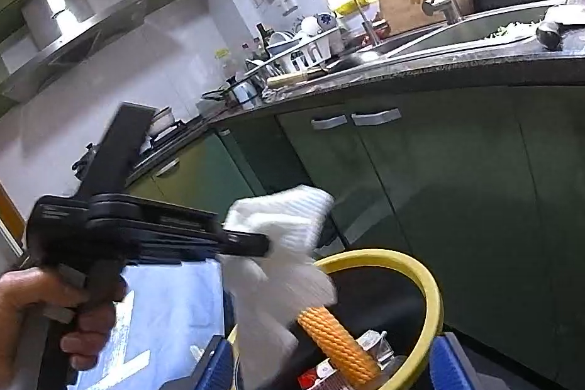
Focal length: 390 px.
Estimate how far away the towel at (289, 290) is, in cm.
31.2
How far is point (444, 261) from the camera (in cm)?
83.7
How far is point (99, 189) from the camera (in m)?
0.217
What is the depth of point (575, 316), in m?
0.557
